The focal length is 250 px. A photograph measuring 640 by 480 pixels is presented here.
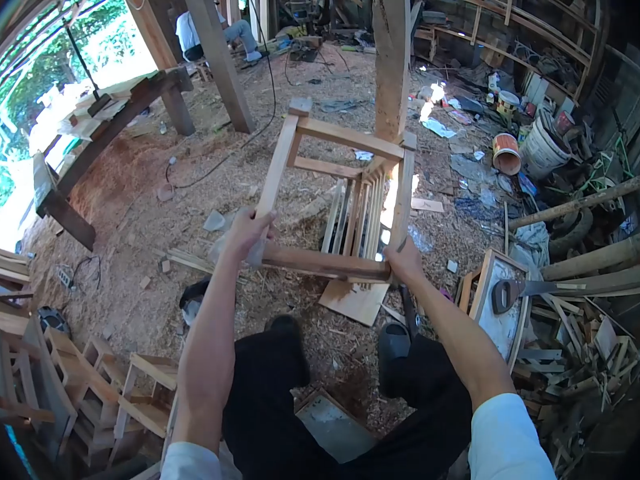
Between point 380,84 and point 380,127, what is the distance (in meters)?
0.183

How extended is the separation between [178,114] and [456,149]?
165.0cm

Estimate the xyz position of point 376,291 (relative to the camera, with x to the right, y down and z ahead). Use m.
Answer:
(0.190, 0.174, 0.802)

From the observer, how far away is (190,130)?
124.7cm

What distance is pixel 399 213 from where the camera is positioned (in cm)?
53.7

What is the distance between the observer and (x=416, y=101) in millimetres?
1475

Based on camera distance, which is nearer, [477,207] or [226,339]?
[226,339]

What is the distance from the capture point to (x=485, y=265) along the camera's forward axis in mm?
654

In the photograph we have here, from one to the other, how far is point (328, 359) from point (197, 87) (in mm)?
2538

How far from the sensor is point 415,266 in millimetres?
448

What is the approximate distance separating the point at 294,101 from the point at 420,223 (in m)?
0.720

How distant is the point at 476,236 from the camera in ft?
3.092

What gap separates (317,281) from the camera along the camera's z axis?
2.768 feet

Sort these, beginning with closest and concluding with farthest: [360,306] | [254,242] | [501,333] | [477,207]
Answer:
[254,242]
[501,333]
[360,306]
[477,207]

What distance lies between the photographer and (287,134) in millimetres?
513

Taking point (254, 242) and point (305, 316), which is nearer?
point (254, 242)

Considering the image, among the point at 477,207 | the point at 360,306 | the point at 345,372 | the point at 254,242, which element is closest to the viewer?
the point at 254,242

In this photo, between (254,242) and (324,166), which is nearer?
(254,242)

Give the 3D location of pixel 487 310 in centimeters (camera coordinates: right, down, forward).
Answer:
(48.9, 20.4, 57.8)

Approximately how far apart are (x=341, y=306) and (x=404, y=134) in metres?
0.566

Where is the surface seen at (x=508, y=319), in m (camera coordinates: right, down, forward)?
(0.566, 0.237, 0.551)

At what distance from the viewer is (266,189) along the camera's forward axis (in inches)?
19.39

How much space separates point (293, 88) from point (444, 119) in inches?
44.06
